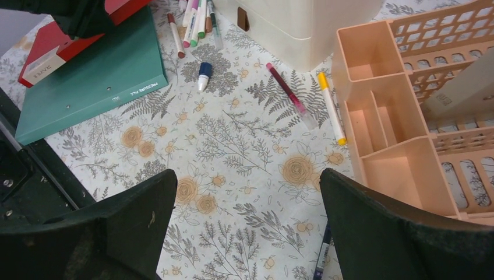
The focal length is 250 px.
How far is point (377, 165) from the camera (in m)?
0.315
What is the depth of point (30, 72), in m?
0.436
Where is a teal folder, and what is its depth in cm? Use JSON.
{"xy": [113, 73], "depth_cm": 49.0}
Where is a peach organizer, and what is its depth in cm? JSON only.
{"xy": [380, 96], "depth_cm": 32.7}
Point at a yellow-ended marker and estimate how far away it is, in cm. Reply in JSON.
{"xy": [323, 81], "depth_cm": 39.2}
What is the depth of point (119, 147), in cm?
43.8
